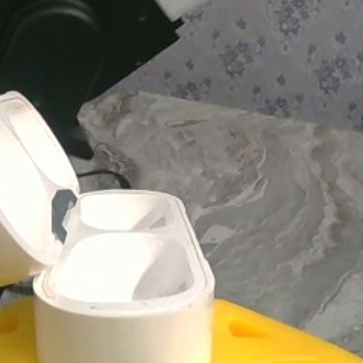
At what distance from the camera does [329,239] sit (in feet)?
1.730

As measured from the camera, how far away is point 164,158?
606 millimetres

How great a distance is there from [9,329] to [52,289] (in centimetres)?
1.6

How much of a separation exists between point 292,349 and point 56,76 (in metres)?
0.146

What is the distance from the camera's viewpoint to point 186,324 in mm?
66

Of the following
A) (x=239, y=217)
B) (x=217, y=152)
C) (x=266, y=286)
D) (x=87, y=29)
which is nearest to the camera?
(x=87, y=29)

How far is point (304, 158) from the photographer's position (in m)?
0.629

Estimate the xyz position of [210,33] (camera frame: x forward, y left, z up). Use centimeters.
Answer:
(73.5, -3.5, 18.3)

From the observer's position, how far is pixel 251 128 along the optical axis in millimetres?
671

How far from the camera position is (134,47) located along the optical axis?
0.694 feet

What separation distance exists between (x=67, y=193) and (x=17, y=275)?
17 millimetres

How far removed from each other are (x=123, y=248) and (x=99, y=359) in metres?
0.013

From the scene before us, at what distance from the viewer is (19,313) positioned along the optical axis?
8.3cm

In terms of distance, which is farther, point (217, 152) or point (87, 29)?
point (217, 152)

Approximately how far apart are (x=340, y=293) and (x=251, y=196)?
12.7cm

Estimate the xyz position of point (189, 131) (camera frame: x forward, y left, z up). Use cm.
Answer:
(65.3, -0.7, 5.5)

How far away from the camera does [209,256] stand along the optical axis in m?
0.495

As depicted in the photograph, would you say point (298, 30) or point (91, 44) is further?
point (298, 30)

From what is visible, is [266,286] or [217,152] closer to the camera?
[266,286]

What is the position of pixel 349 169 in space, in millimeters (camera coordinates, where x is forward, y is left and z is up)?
(621, -167, 14)

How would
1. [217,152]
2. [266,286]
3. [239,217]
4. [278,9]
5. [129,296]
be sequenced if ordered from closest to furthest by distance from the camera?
1. [129,296]
2. [266,286]
3. [239,217]
4. [217,152]
5. [278,9]

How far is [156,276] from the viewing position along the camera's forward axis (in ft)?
0.231
